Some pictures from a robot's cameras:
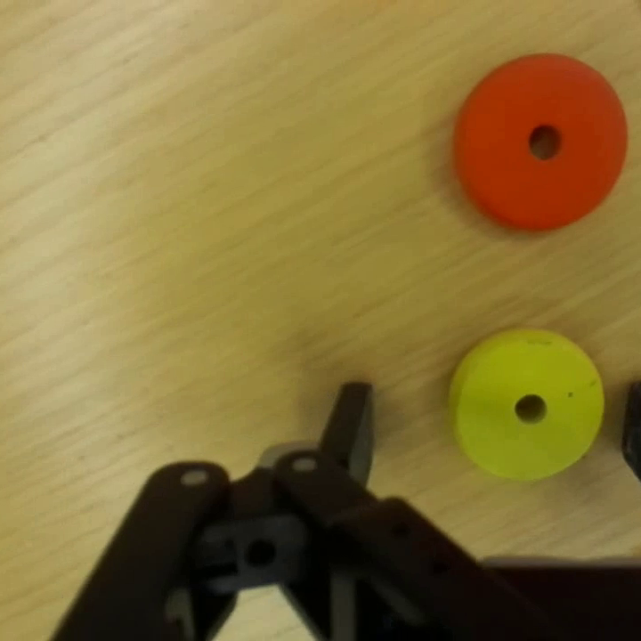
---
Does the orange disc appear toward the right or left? right
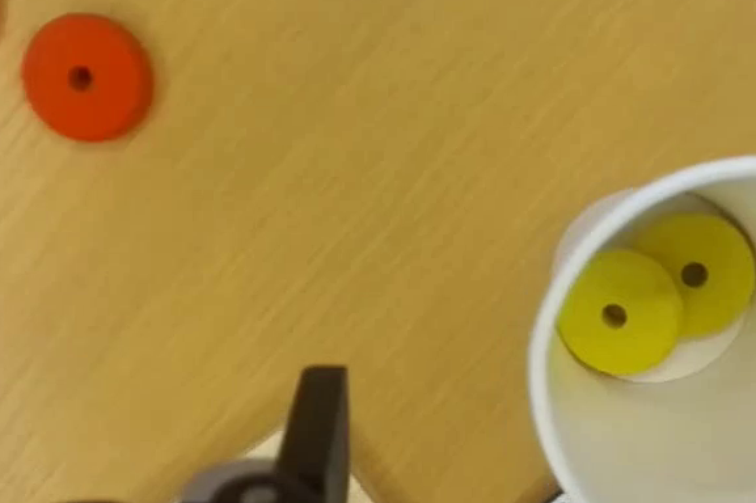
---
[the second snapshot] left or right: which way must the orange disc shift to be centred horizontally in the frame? right
